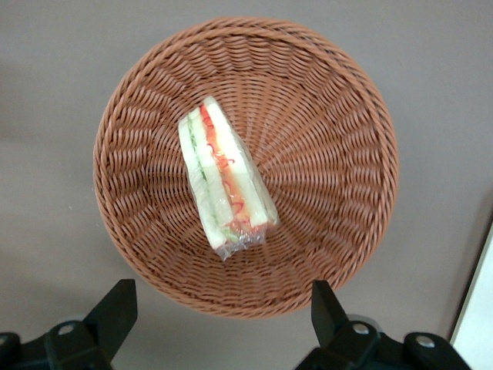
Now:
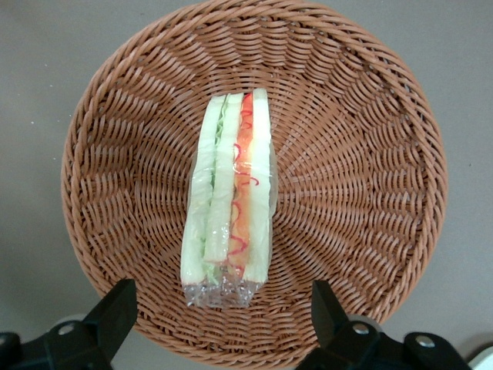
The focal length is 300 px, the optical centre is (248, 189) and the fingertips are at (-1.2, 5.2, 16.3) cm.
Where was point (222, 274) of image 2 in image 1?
[236, 229]
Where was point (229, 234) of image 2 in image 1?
[229, 203]
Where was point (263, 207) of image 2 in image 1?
[244, 174]
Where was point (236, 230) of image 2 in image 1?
[233, 198]
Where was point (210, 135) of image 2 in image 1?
[189, 147]
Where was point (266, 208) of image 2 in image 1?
[246, 174]
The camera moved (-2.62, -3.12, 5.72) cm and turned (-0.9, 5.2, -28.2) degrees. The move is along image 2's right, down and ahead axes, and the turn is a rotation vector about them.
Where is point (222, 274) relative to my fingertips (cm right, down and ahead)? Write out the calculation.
In image 1: (236, 229)
Lens distortion: small
With the camera's turn undone = (236, 229) rotated by (0.9, -5.2, 28.2) degrees = (193, 208)
Parallax in y = 208 - 274 = -66 px
Pixels from centre = 208 - 189 = 19 px
Depth = (focal length * move down - pixels from centre * move ahead) / parallax = (300 * (-3.12) - 19 * 5.72) / (-66) = (-936 - 108.68) / (-66) = -1044.68 / (-66) = 15.8 cm
Right of the camera = (x - centre x) * depth / focal length = (222 - 248) * 15.8 / 300 = -1.4 cm
Down from the camera = (y - centre y) * depth / focal length = (274 - 189) * 15.8 / 300 = 4.5 cm
Offset = (right, down, depth) - fingertips = (-1.4, 4.5, 15.8) - (-1.2, 5.2, 16.3) = (-0.2, -0.7, -0.5) cm
Between the fingers? yes
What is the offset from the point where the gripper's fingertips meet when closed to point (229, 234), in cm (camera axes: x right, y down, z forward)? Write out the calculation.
In image 1: (229, 203)
Lens distortion: small
With the camera's turn undone = (229, 203) rotated by (0.9, -5.2, 28.2) degrees = (199, 181)
Parallax in y = 181 - 234 = -53 px
Pixels from centre = 181 - 189 = -8 px
Depth = (focal length * move down - pixels from centre * move ahead) / parallax = (300 * (-3.12) - (-8) * 5.72) / (-53) = (-936 - (-45.76)) / (-53) = -890.24 / (-53) = 16.8 cm
Right of the camera = (x - centre x) * depth / focal length = (229 - 248) * 16.8 / 300 = -1.1 cm
Down from the camera = (y - centre y) * depth / focal length = (234 - 189) * 16.8 / 300 = 2.5 cm
Offset = (right, down, depth) - fingertips = (-1.1, 2.5, 16.8) - (-1.2, 5.2, 16.3) = (0.1, -2.7, 0.5) cm
Between the fingers? no
